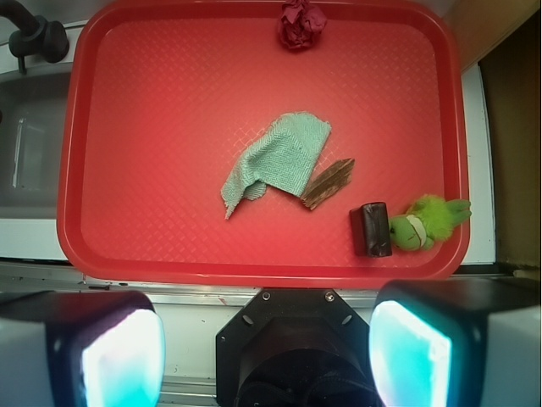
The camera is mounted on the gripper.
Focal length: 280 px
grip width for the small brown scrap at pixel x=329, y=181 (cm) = 2.6
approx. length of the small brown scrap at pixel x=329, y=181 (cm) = 6.9
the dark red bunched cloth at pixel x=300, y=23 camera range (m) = 0.292
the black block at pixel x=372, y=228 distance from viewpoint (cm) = 25.4
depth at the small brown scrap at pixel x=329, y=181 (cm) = 28.6
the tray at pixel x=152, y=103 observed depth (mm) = 304
